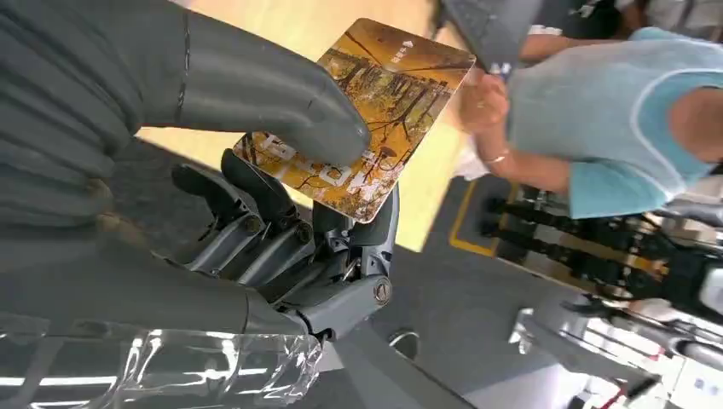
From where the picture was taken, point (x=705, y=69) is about 638 millimetres away.
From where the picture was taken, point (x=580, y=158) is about 747 millimetres away.
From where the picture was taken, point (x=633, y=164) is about 685 millimetres away.
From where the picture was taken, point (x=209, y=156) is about 336 millimetres away.
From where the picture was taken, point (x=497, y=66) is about 634 millimetres away.
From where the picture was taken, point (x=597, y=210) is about 725 millimetres away.
